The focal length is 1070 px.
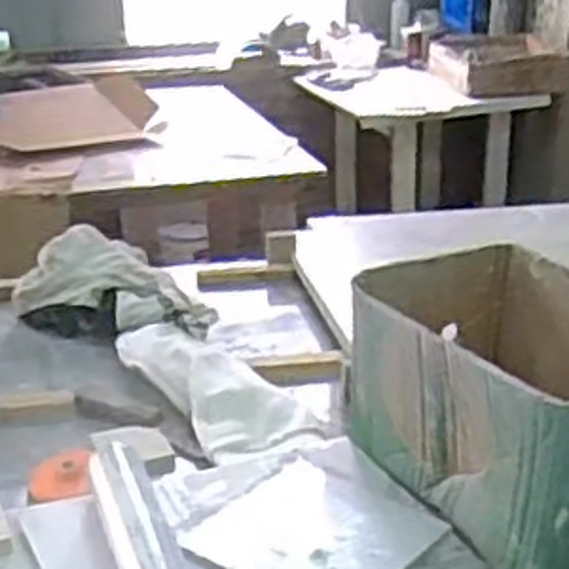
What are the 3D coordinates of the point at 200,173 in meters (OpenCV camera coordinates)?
(-0.172, -0.226, 2.221)

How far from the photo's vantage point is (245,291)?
4.745ft

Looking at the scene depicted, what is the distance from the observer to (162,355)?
1.149 meters

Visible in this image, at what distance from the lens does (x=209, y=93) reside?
8.450ft

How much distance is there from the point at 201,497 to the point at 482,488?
0.224 meters

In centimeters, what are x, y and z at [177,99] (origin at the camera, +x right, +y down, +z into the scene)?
(-25.1, -43.3, 256.2)

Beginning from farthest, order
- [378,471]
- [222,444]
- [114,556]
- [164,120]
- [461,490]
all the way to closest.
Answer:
[164,120] → [222,444] → [378,471] → [461,490] → [114,556]

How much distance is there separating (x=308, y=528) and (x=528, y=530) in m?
0.168

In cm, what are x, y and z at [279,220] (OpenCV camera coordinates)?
(-1.1, -14.7, 251.5)

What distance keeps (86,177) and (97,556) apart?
1477 mm

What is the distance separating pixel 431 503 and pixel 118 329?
0.527 metres

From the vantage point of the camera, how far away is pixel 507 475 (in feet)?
2.461

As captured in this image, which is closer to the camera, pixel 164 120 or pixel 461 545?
pixel 461 545

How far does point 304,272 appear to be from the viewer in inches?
56.58

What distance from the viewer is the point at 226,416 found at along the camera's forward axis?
105.0 centimetres

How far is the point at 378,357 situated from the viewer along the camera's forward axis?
86.8 centimetres

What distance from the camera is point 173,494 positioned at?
85.7cm

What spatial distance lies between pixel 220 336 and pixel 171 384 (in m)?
0.157

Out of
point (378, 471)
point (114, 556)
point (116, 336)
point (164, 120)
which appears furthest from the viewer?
point (164, 120)

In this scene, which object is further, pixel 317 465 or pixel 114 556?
pixel 317 465

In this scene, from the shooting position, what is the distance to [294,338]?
1276 millimetres

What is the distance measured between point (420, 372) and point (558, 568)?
0.179 m

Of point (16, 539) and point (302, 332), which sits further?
point (302, 332)
